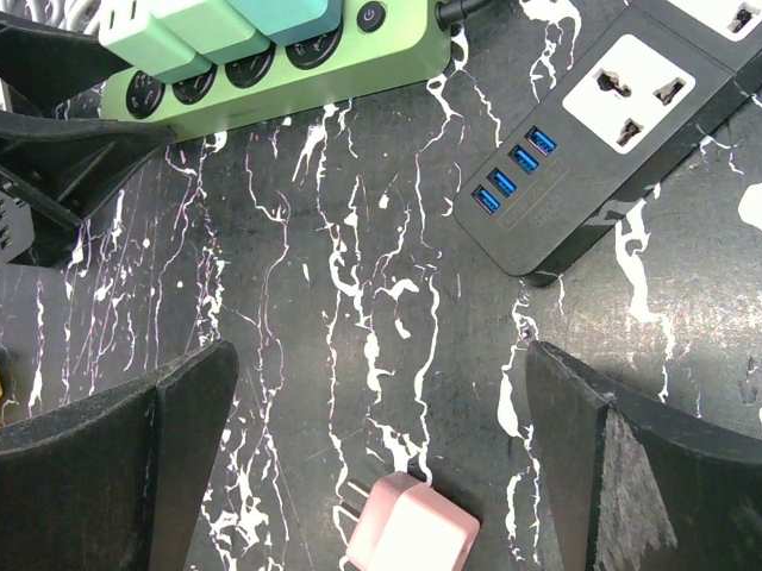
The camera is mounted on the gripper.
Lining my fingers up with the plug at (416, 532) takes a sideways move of 0.5 inches right.
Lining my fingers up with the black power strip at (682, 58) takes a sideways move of 4.2 inches right.
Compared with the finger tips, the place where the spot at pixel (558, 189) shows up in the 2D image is higher.
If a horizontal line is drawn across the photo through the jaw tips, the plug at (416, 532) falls below it.
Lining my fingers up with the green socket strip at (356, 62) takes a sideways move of 0.5 inches left.
